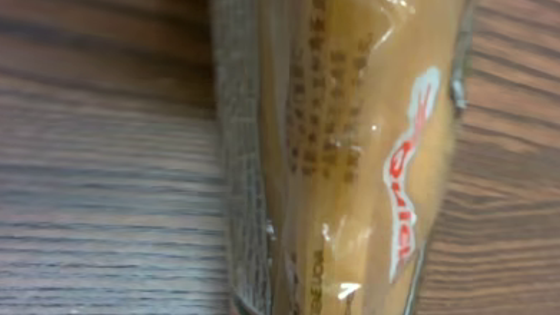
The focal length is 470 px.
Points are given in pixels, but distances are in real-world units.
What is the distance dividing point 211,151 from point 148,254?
0.035 metres

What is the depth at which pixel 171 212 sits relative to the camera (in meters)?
0.134

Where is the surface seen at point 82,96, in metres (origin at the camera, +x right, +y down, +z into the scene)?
(-0.047, -0.014, 0.120)

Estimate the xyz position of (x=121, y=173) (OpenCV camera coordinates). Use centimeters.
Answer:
(-4.1, 0.5, 12.8)

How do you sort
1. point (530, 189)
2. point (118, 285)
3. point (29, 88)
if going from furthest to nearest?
point (530, 189) → point (118, 285) → point (29, 88)

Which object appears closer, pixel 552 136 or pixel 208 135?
pixel 208 135

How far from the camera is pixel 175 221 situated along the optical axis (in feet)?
0.443

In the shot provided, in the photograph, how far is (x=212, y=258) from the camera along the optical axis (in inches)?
5.56

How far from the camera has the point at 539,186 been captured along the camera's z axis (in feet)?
0.531

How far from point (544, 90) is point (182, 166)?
0.391 ft

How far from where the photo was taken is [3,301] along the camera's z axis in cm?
13.2

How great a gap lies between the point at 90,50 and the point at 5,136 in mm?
29

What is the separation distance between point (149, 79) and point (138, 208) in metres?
0.035

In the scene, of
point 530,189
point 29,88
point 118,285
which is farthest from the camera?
point 530,189

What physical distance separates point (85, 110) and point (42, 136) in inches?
0.48

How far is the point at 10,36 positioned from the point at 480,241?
6.09 inches

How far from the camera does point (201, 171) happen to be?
0.132 meters

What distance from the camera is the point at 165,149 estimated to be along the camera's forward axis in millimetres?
128

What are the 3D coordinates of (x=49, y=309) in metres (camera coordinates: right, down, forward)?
(-0.065, 0.043, 0.135)

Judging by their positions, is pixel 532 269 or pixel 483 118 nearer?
pixel 483 118

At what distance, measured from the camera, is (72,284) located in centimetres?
13.4

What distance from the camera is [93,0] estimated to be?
114 mm

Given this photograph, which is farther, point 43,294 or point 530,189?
point 530,189
